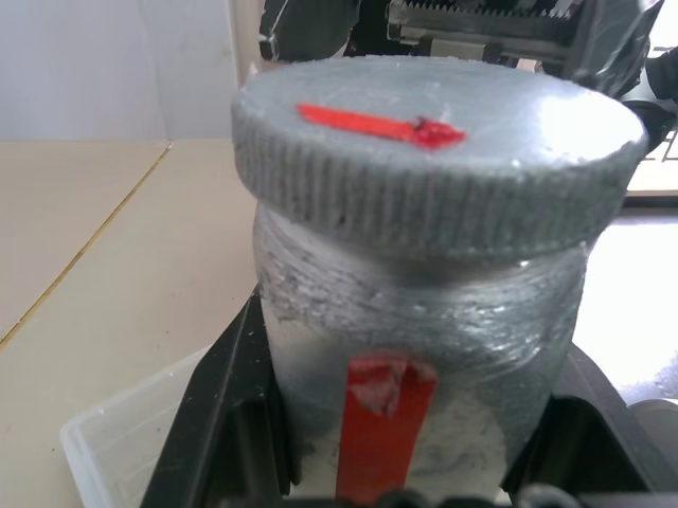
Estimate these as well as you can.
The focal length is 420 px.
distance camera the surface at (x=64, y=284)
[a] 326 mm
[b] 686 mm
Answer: a
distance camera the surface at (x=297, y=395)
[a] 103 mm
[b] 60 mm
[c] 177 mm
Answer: b
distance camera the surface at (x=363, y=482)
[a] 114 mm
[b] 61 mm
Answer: b
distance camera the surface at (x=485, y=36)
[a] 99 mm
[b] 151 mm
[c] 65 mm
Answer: a
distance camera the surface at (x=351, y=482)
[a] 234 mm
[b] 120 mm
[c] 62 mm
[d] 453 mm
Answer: c
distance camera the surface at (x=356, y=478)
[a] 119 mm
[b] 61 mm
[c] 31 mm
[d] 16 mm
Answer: b
